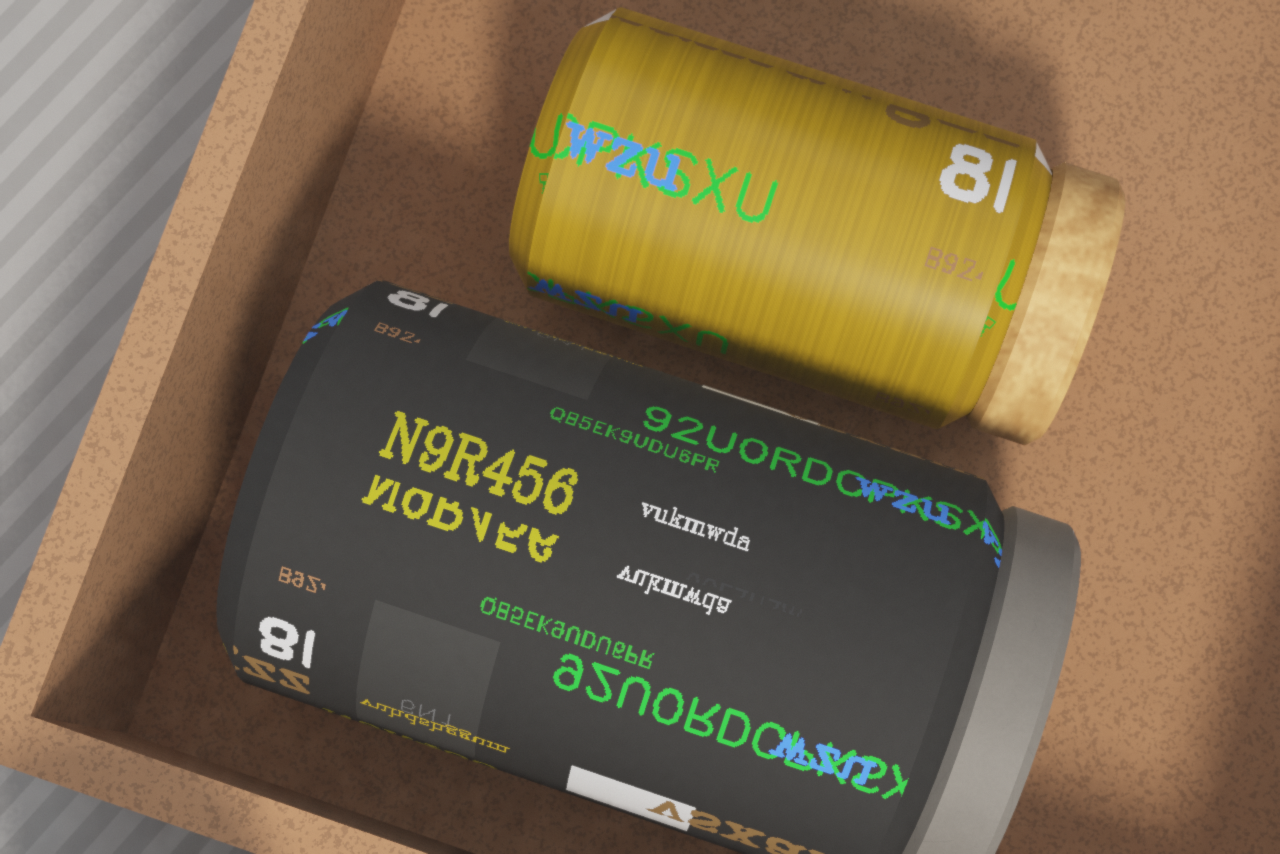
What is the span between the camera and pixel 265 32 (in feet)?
1.304

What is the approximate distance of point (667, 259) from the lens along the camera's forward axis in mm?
408

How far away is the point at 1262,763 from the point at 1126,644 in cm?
3.7

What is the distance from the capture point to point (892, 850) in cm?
37.8

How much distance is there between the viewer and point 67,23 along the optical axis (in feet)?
1.565

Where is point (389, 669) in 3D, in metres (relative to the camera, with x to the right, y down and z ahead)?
(-0.045, 0.044, 0.378)

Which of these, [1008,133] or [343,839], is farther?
[1008,133]

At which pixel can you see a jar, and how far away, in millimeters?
[642, 588], 367 millimeters

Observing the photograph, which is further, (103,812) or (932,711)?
(103,812)

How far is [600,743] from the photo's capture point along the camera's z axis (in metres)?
0.376

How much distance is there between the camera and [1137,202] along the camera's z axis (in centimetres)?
46.6

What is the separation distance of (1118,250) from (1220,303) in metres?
0.025

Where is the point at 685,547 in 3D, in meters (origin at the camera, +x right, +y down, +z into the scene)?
(0.008, 0.021, 0.368)

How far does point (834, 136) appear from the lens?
406 millimetres

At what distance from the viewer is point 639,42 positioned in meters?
0.413

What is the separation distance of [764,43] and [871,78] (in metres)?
0.025

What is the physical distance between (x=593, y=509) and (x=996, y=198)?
10.2 cm
